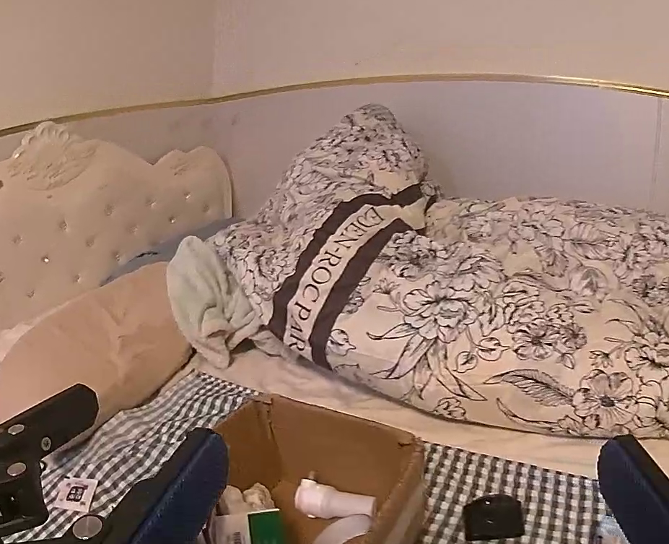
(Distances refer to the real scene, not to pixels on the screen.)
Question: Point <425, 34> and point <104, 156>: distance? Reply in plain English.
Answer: Close to 1.17 m.

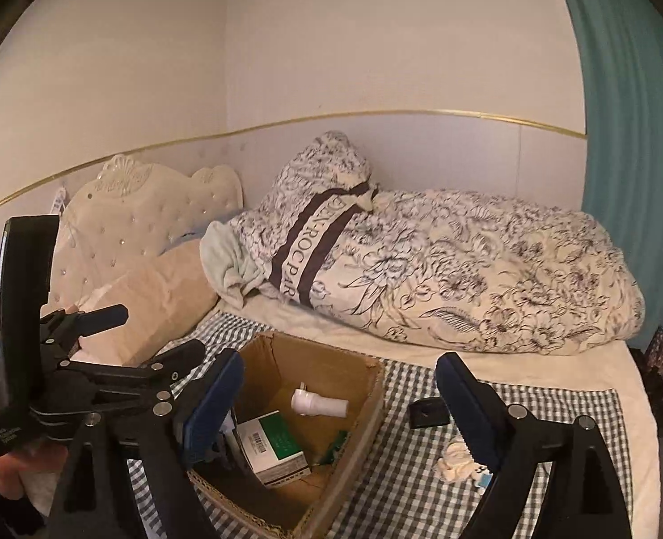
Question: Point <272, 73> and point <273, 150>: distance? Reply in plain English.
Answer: Close to 0.50 m.

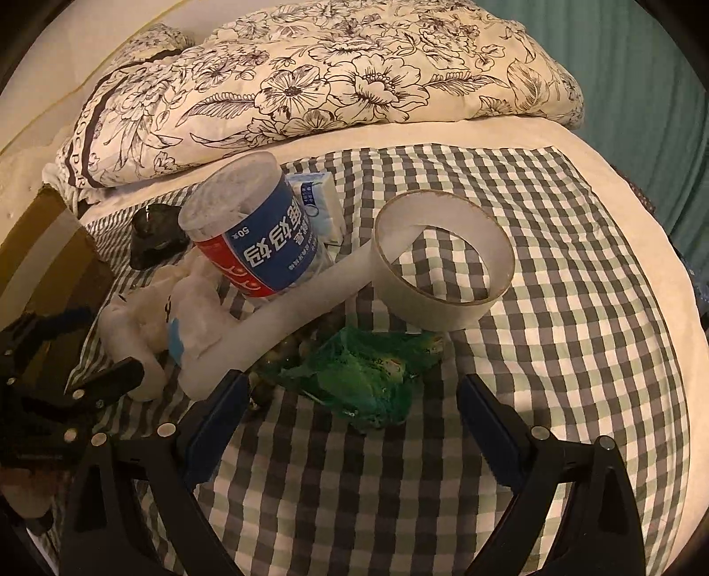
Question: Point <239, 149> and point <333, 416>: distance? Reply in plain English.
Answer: Close to 0.38 m.

